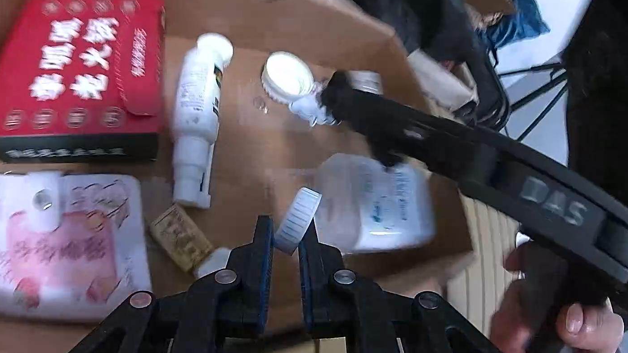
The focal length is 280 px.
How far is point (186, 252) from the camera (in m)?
0.131
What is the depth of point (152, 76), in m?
0.130
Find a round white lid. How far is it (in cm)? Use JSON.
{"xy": [288, 78], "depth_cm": 20.5}
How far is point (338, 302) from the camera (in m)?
0.070
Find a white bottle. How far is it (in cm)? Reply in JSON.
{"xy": [198, 118], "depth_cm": 14.6}
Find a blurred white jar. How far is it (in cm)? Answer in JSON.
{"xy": [377, 207], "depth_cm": 15.8}
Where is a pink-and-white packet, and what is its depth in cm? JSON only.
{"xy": [56, 244], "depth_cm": 9.1}
